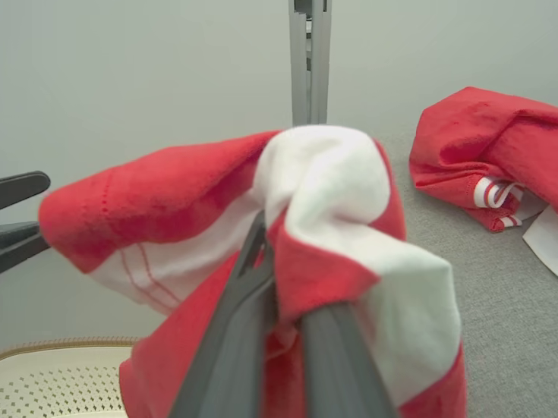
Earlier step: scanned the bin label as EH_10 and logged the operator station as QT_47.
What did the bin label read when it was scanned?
EH_10
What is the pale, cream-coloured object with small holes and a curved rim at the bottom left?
A basket or similar container
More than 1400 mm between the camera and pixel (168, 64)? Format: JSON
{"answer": false}
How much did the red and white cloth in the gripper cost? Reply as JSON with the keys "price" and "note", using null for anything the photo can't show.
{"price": null, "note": "can't tell from the photo"}
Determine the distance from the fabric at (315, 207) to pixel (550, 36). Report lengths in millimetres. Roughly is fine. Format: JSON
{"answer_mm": 972}
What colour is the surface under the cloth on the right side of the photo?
Grey
